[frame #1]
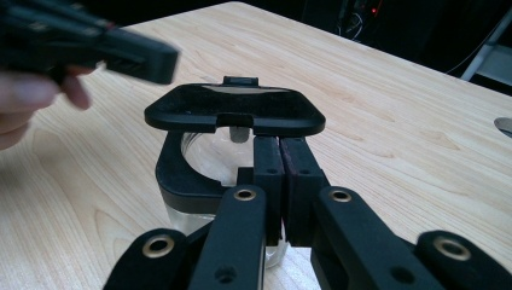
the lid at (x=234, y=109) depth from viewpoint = 4.1 inches.
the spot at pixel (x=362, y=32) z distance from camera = 59.2 inches.
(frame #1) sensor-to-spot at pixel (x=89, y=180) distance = 8.4 inches.
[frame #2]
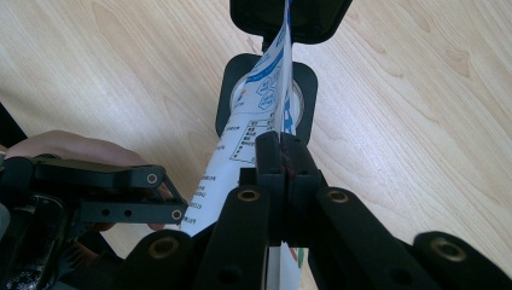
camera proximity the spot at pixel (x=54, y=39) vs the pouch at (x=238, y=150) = The pouch at (x=238, y=150).
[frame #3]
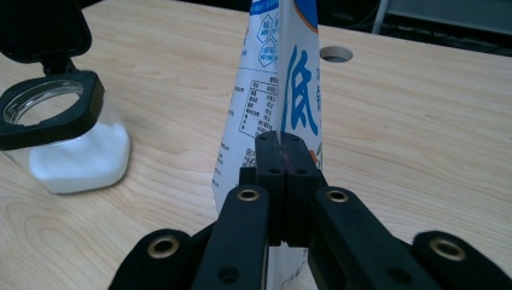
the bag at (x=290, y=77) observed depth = 4.4 inches.
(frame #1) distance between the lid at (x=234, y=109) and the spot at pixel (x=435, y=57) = 66.7 inches.
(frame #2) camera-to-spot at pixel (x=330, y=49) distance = 11.3 inches.
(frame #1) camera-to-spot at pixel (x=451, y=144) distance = 10.7 inches.
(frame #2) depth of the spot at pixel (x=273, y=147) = 3.8 inches.
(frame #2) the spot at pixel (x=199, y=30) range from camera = 11.1 inches.
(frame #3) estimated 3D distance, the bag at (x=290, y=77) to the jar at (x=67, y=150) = 8.2 inches.
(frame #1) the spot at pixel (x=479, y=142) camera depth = 10.9 inches.
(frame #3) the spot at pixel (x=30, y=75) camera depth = 15.4 inches.
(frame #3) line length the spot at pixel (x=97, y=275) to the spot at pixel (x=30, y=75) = 14.1 inches.
